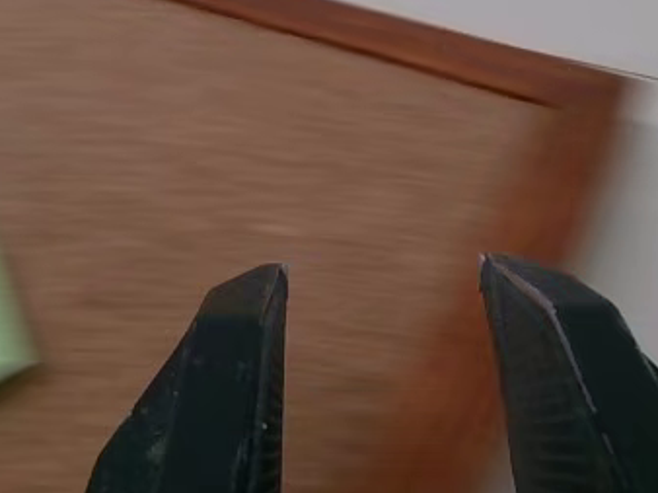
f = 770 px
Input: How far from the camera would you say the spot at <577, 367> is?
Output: 7.1 cm
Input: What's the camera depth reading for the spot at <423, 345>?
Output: 13.4 cm
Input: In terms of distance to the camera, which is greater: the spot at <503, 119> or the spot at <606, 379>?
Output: the spot at <503, 119>
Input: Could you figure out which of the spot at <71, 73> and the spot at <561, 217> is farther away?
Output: the spot at <71, 73>
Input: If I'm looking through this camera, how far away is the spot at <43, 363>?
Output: 13.2 cm
